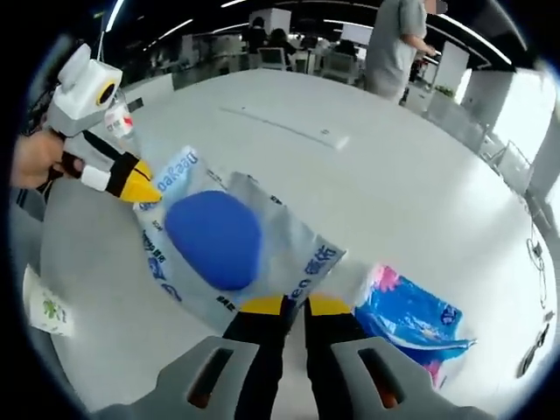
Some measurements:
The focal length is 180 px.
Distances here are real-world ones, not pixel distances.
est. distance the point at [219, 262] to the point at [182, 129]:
304mm
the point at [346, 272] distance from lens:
151mm
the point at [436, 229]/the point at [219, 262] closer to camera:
the point at [219, 262]
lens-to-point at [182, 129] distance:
292mm
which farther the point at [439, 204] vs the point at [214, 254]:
the point at [439, 204]
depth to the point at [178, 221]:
151mm
